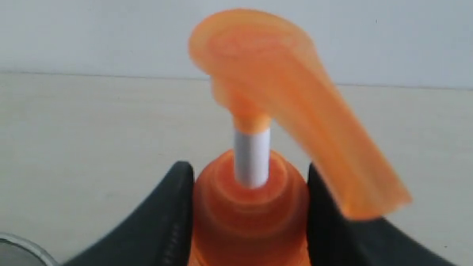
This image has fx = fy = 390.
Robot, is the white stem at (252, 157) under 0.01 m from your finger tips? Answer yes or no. No
